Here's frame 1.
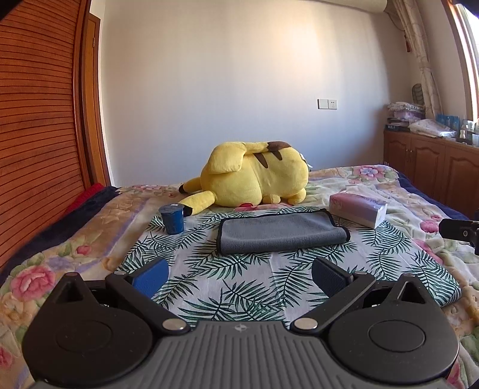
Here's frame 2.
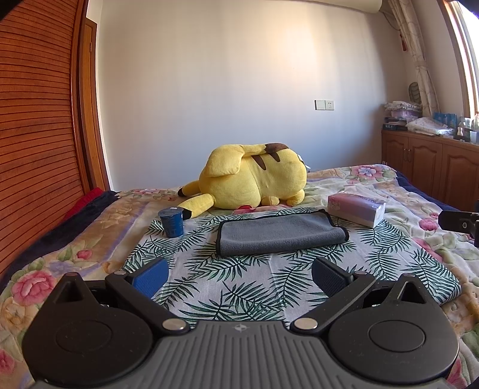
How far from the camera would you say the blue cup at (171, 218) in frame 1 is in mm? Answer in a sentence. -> The blue cup at (171, 218) in frame 1 has a depth from the camera of 542 mm.
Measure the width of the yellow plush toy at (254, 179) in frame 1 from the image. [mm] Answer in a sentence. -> The physical width of the yellow plush toy at (254, 179) in frame 1 comes out to 224 mm.
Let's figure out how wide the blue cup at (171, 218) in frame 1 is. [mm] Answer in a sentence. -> In reality, the blue cup at (171, 218) in frame 1 is 54 mm wide.
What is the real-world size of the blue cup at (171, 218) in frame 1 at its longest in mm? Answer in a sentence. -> Measured end to end, the blue cup at (171, 218) in frame 1 is approximately 79 mm.
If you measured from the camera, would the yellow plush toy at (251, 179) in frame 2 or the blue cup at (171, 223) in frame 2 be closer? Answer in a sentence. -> Of the yellow plush toy at (251, 179) in frame 2 and the blue cup at (171, 223) in frame 2, the camera is closer to the blue cup.
